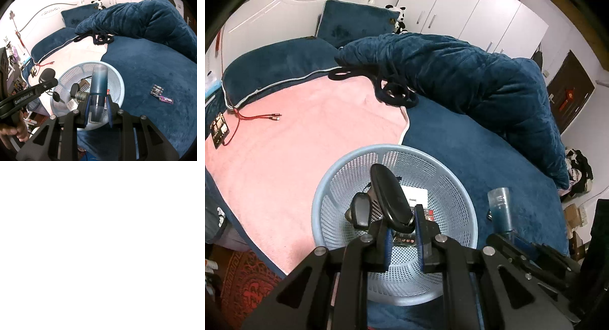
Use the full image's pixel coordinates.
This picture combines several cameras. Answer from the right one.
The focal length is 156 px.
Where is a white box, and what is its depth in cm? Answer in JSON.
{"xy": [416, 196], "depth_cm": 30.3}
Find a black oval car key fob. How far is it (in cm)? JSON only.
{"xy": [391, 196], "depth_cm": 11.0}
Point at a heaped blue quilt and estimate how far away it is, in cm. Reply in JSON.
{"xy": [470, 76], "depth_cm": 53.0}
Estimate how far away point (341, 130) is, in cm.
36.0
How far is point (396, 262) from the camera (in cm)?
23.0
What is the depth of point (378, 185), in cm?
11.3
